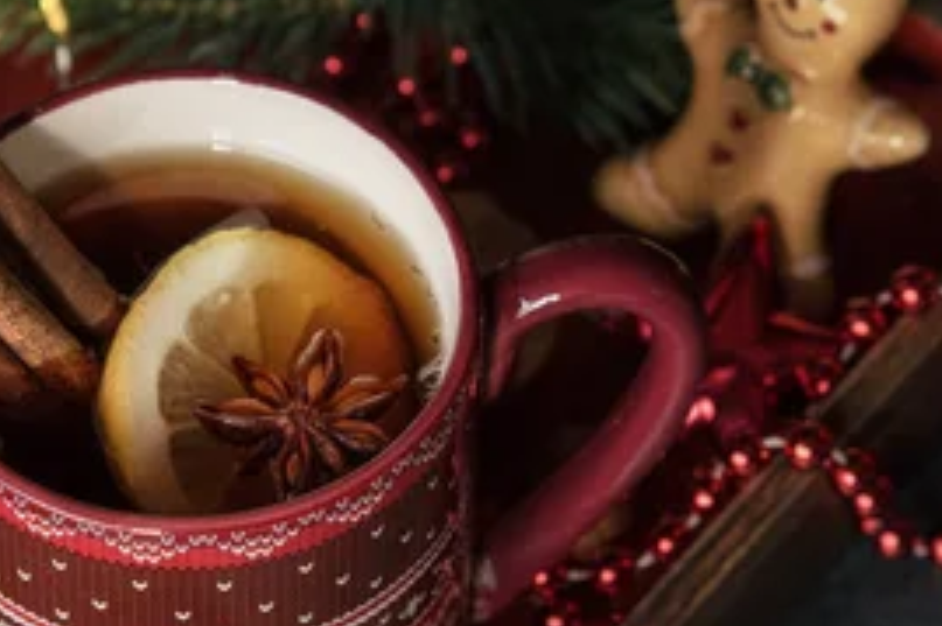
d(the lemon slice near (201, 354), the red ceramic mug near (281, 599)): 4.1 cm
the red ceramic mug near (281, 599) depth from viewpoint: 68.9 cm
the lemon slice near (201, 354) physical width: 4.5 cm
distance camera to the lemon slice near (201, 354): 70.7 cm
